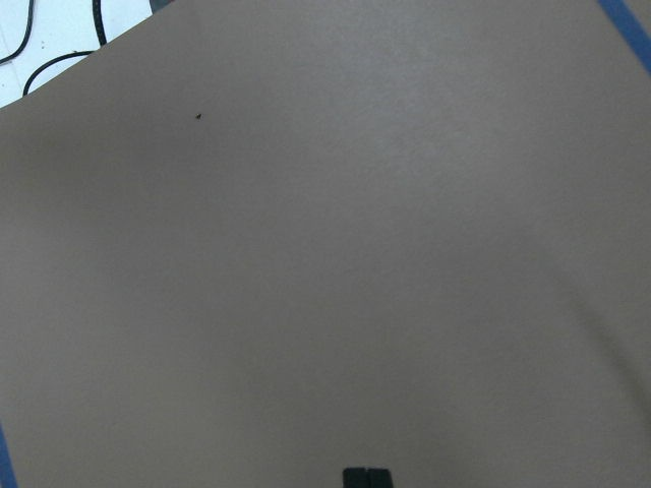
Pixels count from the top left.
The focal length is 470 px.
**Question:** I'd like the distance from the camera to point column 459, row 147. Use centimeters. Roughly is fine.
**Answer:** 24cm

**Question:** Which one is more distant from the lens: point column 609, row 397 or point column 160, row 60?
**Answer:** Point column 160, row 60

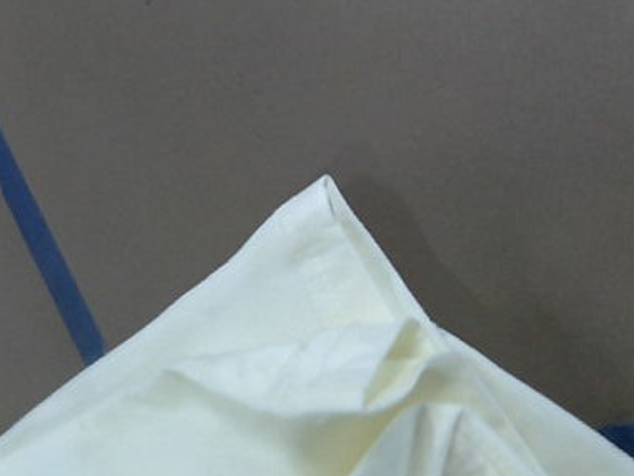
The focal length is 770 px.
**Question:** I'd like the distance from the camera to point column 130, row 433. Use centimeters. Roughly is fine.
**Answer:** 23cm

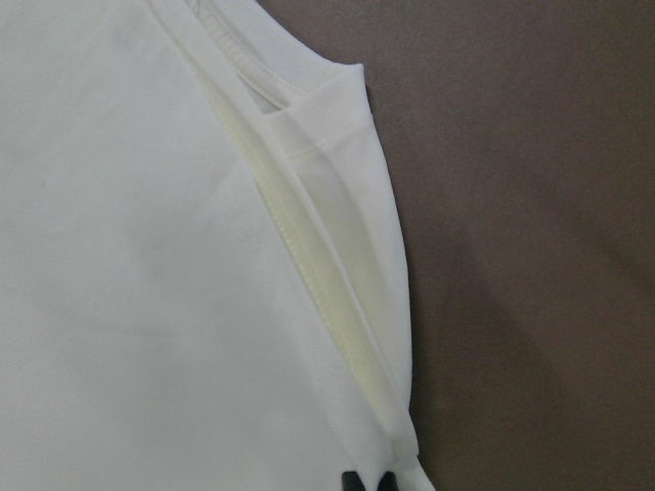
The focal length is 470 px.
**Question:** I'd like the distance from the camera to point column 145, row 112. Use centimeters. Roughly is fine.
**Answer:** 22cm

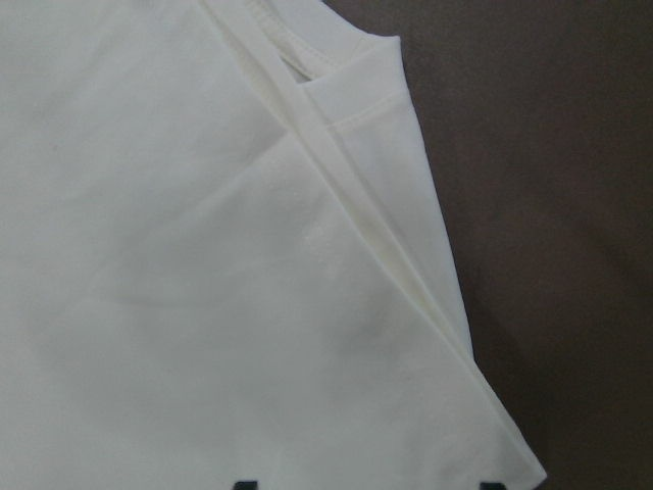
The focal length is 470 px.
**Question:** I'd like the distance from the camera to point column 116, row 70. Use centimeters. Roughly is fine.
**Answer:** 21cm

